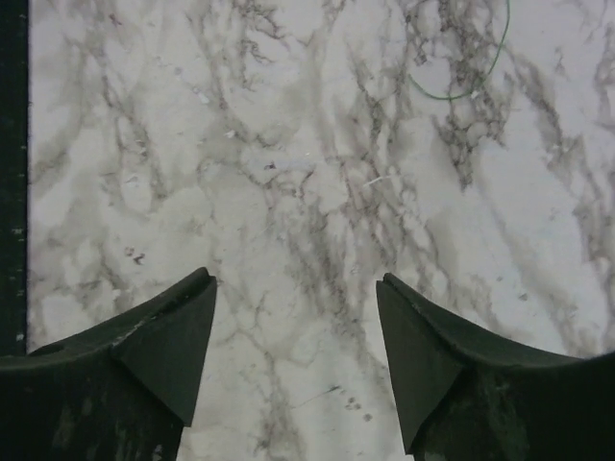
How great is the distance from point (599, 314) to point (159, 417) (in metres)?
0.366

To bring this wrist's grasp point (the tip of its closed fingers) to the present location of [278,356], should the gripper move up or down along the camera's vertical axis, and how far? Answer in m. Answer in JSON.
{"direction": "down", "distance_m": 0.083}

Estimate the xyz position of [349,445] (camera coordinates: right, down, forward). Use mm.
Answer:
(32, 172, 304)

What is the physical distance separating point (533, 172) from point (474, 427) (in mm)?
332

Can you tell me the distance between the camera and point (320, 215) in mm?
325

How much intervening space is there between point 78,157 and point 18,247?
0.091 metres

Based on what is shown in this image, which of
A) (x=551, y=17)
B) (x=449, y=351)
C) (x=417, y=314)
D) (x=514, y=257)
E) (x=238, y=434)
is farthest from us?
(x=551, y=17)

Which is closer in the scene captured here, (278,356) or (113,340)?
(113,340)

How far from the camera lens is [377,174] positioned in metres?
0.331

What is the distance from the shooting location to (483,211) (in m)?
0.329

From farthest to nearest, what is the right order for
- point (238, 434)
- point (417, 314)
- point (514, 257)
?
point (514, 257) → point (238, 434) → point (417, 314)

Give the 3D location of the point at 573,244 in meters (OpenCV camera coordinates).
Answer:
(0.231, 0.010, 0.327)

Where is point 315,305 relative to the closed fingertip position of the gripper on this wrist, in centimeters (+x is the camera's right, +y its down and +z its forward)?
(1.0, 4.1, 16.7)

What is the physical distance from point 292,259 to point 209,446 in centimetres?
16.5

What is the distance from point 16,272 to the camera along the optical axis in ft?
1.031

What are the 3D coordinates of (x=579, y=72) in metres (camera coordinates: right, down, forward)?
(0.251, -0.150, 0.346)

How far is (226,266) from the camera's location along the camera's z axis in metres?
0.318

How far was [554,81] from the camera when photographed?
0.345m

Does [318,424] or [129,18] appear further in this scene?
[129,18]

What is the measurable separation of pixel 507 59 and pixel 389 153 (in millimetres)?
146

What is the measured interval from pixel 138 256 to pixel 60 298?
7.3cm

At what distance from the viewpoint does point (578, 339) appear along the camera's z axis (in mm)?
318

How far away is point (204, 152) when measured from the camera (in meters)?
0.330

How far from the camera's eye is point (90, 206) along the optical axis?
0.322 meters

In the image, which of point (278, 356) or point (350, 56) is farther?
point (350, 56)

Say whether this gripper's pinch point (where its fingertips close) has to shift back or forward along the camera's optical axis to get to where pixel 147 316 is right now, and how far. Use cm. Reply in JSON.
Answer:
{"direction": "back", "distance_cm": 5.0}

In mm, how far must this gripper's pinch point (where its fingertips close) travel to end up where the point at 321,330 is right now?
177
